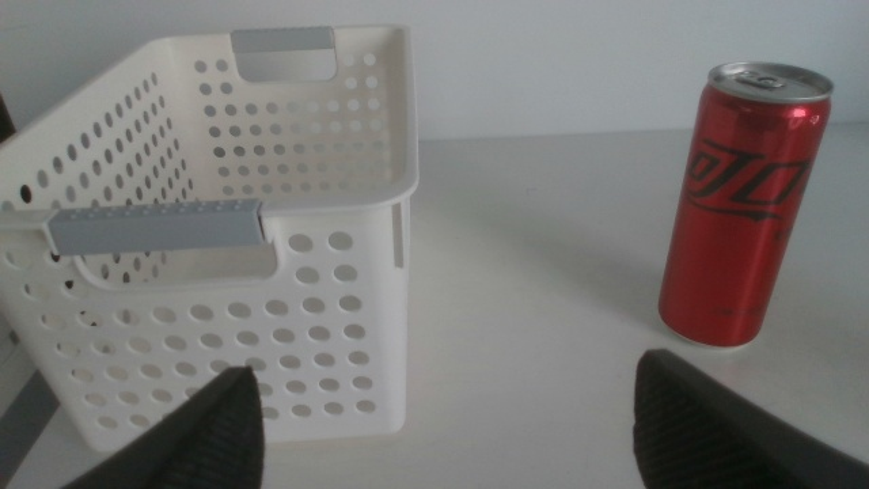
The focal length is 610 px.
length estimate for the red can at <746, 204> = 14.9 centimeters.
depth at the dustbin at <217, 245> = 22.7 centimeters.
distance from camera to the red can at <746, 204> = 28.9 centimeters.
